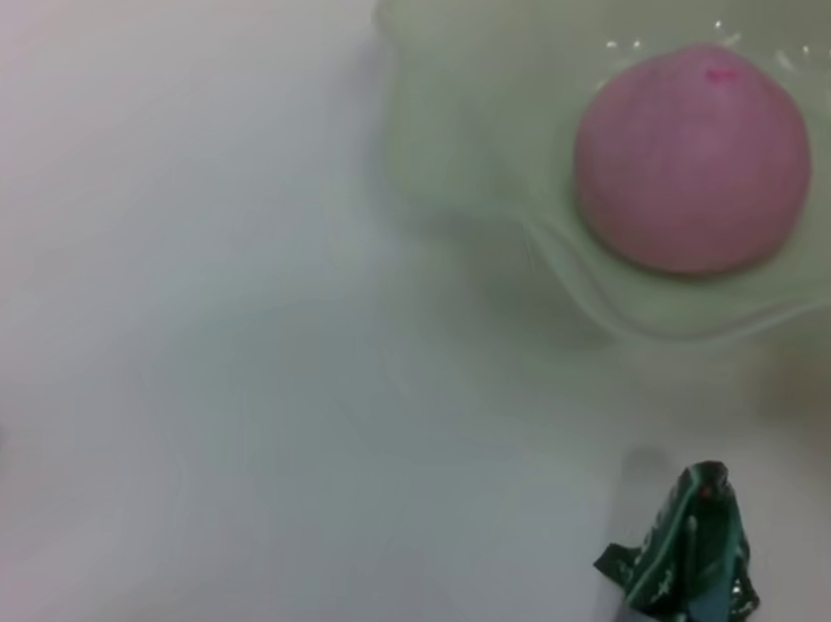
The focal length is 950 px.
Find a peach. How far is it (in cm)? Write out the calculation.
Pixel: (691, 157)
Opposite edges: (574, 159), (809, 159)
Apparent span = 809 - 574 = 235 px
Actual span ~ 6.4 cm
Depth = focal length * actual span / apparent span = 950 * 6.4 / 235 = 25.9 cm
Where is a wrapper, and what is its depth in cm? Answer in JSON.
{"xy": [688, 618], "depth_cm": 20.3}
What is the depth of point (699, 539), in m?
0.21
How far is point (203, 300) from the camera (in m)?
0.28
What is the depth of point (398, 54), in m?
0.27
